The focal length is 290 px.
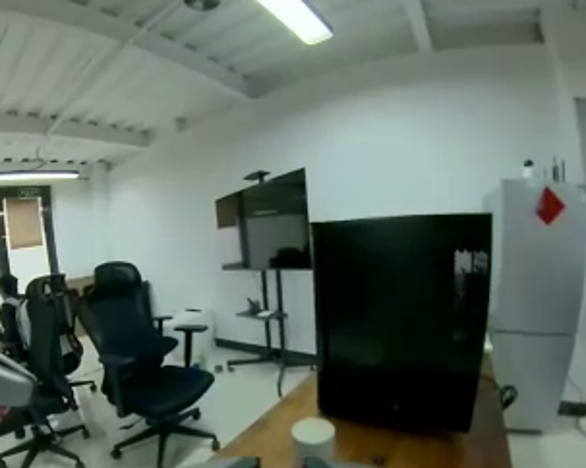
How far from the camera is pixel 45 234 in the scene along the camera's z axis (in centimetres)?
420.7

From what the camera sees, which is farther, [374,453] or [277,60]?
[277,60]

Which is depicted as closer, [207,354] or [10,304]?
[10,304]

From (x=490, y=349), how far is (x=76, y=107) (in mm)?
4166

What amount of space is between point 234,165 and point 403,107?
1.709m

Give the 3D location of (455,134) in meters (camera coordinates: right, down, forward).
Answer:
(1.161, -0.773, 2.036)

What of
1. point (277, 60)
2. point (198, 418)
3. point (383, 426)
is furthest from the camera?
point (277, 60)

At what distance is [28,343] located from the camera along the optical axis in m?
1.650

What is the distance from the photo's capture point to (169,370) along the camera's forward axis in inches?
63.25

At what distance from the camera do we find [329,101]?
2.595 m

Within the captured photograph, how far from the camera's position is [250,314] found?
2426 millimetres

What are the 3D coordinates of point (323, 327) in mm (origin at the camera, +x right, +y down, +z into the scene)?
(74, 215, 649)

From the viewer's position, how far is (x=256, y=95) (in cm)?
302.2

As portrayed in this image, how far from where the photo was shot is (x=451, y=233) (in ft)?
1.734

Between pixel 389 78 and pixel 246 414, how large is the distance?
283.6 cm

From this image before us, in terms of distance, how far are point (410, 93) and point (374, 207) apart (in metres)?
0.950

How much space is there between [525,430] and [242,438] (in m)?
1.817

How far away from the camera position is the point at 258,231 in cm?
243.7

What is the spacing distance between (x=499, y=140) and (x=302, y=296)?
6.649ft

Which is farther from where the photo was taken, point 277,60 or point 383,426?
point 277,60

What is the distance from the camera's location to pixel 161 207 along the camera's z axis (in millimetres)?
3806

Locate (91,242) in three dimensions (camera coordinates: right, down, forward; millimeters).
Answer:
(-3502, -27, 4550)

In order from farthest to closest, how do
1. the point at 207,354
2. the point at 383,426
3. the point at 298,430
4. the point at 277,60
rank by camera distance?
the point at 207,354 > the point at 277,60 > the point at 383,426 > the point at 298,430
